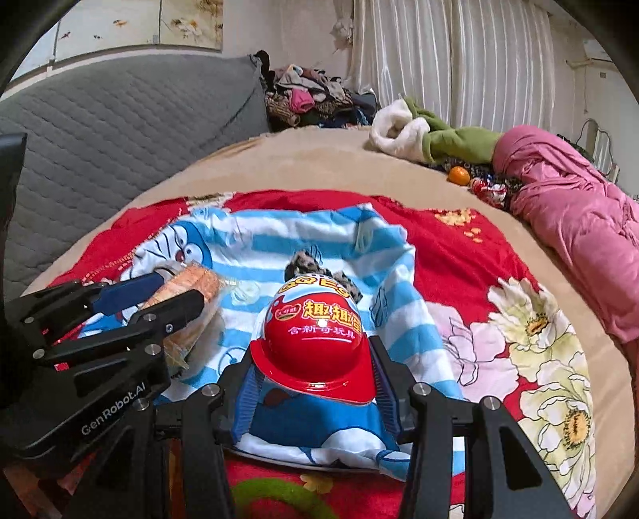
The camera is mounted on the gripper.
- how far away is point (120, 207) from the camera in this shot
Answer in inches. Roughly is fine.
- 22 in.
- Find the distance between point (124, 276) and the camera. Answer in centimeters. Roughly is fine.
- 21 cm.
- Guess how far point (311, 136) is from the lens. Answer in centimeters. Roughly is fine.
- 107 cm.
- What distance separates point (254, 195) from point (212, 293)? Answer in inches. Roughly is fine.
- 12 in.
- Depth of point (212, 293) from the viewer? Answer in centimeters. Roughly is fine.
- 17 cm.
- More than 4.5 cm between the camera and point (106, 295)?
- Yes.
